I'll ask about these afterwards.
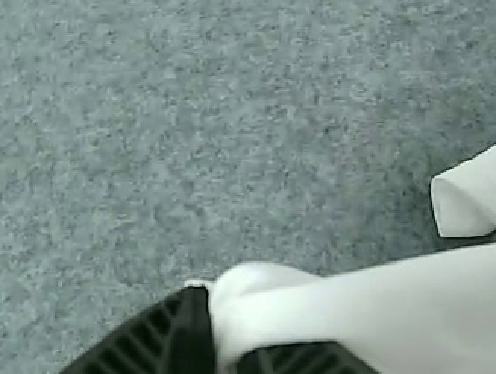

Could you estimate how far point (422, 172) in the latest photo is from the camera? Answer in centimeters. 31.1 centimeters
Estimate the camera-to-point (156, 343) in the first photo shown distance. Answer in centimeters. 11.4 centimeters
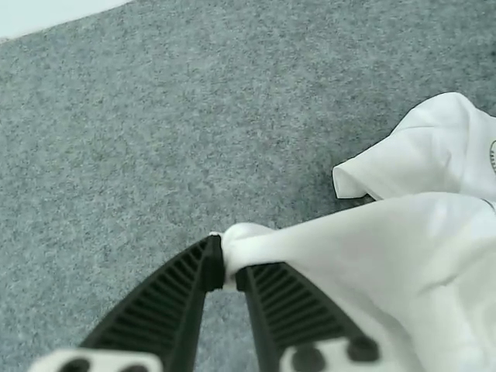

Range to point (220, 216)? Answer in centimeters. 30.6 centimeters
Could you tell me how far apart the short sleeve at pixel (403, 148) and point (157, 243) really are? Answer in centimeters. 21.6 centimeters
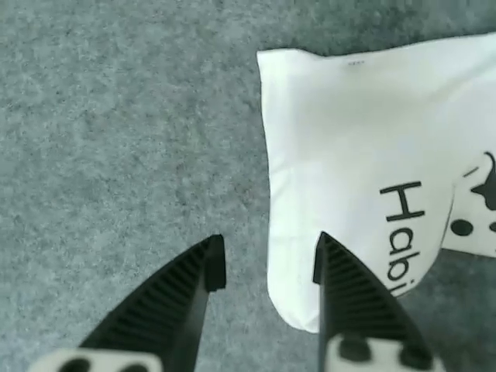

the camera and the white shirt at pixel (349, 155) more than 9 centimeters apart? Yes
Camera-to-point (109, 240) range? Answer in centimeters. 24.1 centimeters
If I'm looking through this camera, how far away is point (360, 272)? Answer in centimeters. 10.5 centimeters
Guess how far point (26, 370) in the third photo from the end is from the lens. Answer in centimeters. 31.4 centimeters
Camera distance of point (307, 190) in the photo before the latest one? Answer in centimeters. 30.0 centimeters
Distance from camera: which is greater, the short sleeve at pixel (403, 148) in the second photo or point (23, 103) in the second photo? Point (23, 103) in the second photo
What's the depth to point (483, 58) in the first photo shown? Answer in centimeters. 32.4 centimeters
